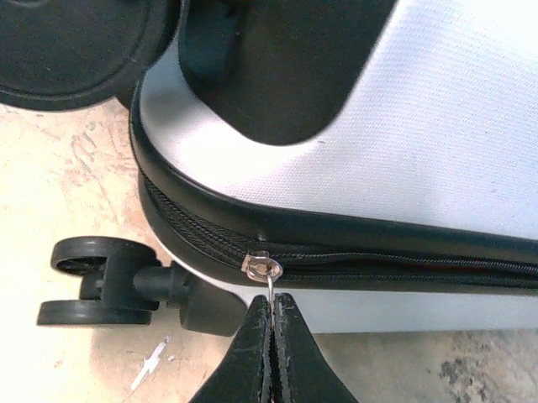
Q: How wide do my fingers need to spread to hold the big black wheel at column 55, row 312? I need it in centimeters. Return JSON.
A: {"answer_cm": 1.1}
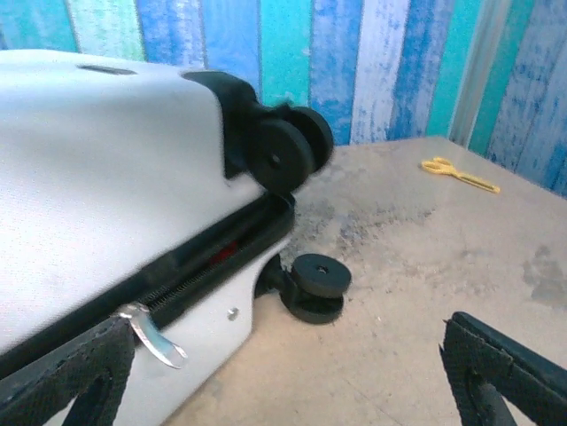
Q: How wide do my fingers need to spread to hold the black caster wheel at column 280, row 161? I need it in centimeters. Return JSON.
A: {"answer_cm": 5.1}
